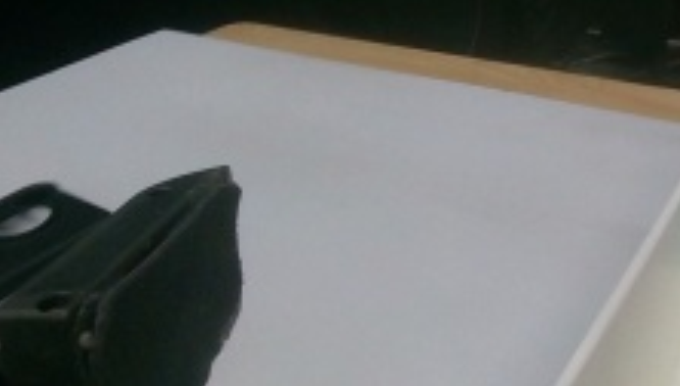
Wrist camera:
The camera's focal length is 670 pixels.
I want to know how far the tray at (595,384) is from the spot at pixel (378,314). 16 centimeters
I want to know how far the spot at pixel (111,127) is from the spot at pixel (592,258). 36 centimeters
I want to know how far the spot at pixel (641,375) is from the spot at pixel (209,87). 45 centimeters
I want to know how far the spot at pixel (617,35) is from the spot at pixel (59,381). 199 centimeters
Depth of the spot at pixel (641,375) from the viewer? 19 centimeters
